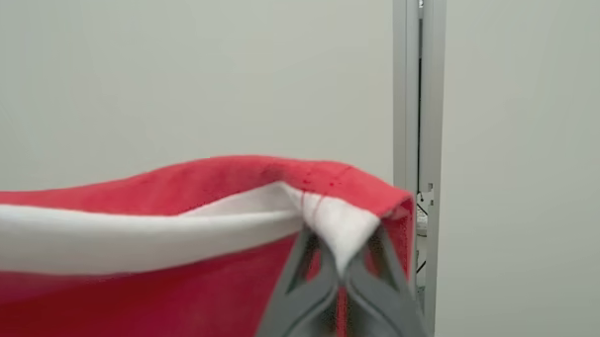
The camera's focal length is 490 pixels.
The real-world distance between the surface at (107, 71) and the surface at (37, 42) is approximately 15.1 centimetres.
The surface at (37, 42) has a depth from the camera of 87.4 centimetres.
The picture puts the surface at (568, 71) at a depth of 61.5 centimetres.
